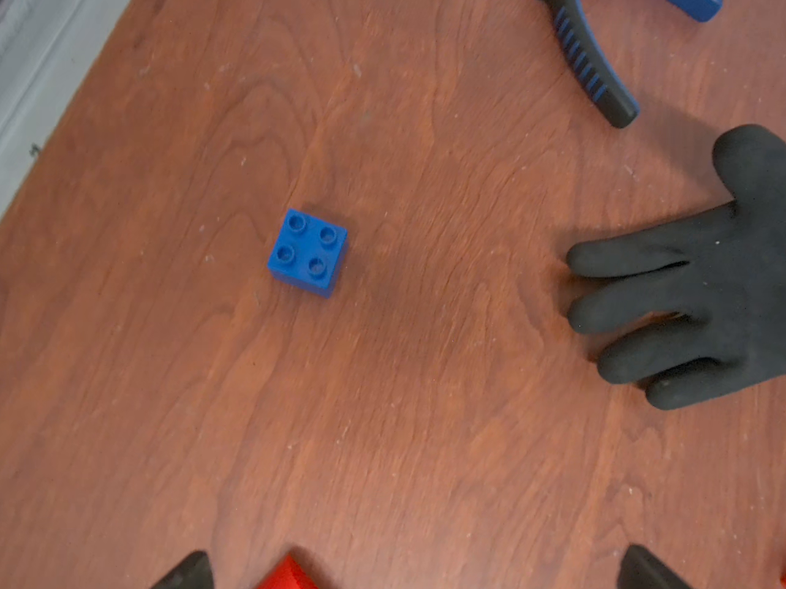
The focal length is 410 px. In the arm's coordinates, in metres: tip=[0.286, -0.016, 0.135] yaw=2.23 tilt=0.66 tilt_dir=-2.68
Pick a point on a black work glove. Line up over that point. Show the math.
Black work glove: at (748, 267)
Spot straight below the gripper: (383, 475)
Gap right in the picture: about 0.220 m
Gap up in the picture: about 0.112 m
Picture right, in the arm's axes = (cos(yaw), sin(yaw)) = (cos(2.23), sin(2.23)) = (-0.612, 0.790)
Picture up, in the arm's axes = (-sin(yaw), cos(yaw)) = (-0.790, -0.612)
Move = gap right * picture right + gap up * picture up = 0.220 * (-0.612, 0.790) + 0.112 * (-0.790, -0.612) = (-0.223, 0.105) m
Goal = tip + move = (0.286, -0.016) + (-0.223, 0.105) = (0.063, 0.089) m
Distance to move = sqrt((-0.223)^2 + 0.105^2) = 0.246 m
Lined up before the move (within 0.02 m)? 0.246 >= 0.02, so no
